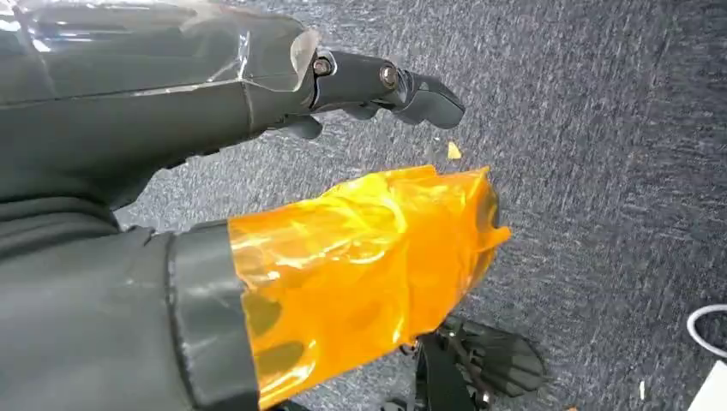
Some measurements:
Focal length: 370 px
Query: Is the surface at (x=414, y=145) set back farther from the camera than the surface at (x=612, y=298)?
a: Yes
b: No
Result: a: Yes
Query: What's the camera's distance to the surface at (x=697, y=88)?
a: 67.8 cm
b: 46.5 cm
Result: b: 46.5 cm
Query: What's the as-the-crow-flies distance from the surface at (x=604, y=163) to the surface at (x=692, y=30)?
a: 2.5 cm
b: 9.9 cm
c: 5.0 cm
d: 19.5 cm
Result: d: 19.5 cm
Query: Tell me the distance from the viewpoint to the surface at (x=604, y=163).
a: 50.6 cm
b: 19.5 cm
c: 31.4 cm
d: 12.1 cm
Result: a: 50.6 cm
